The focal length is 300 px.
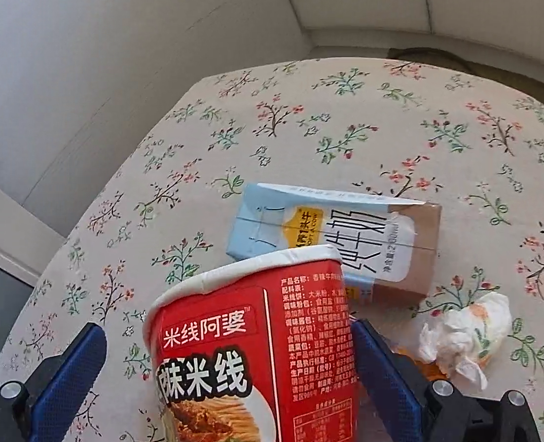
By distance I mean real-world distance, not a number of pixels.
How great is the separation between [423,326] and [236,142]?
218mm

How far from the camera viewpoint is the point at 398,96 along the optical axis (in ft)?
0.770

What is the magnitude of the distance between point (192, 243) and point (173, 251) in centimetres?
1.9

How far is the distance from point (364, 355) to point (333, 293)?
25 mm

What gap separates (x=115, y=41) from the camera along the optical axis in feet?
1.336

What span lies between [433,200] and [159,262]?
215mm

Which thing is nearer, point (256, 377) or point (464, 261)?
point (256, 377)

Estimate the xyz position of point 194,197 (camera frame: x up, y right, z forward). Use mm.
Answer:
(21, -67, 258)

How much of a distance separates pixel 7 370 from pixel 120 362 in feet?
0.690

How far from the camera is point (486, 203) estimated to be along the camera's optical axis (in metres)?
0.167

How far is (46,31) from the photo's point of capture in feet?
0.990

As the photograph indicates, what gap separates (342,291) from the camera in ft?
0.352

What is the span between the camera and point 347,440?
0.085m

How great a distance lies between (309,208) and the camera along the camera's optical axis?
170 millimetres

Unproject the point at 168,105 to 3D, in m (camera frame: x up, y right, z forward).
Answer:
(0.230, -0.195, 0.540)

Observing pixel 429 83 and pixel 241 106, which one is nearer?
pixel 429 83

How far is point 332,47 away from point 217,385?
100.2 centimetres

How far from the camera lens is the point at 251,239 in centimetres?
18.0

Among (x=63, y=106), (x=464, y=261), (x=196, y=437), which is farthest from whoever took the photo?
(x=63, y=106)

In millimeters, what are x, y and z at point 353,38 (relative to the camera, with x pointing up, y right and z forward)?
(549, 265, 779)

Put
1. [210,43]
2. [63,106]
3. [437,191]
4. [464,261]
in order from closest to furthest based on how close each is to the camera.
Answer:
[464,261]
[437,191]
[63,106]
[210,43]

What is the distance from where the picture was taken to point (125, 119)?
1.558 ft

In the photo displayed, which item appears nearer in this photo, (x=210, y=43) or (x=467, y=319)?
(x=467, y=319)
